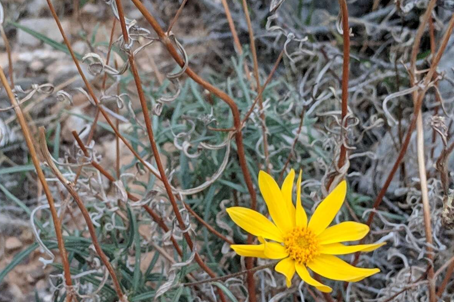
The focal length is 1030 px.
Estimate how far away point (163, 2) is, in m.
0.651
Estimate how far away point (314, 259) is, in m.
0.349
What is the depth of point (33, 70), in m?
0.636
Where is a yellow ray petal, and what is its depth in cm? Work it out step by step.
Location: (339, 268)
Edge pixels: (309, 262), (375, 274)
Span in the image = √((375 - 309)² + (274 - 262)²) = 67 px
Physical span ≈ 2.2 cm
Depth = focal length · physical span / span in the image = 1030 · 2.2 / 67 = 33.8 cm
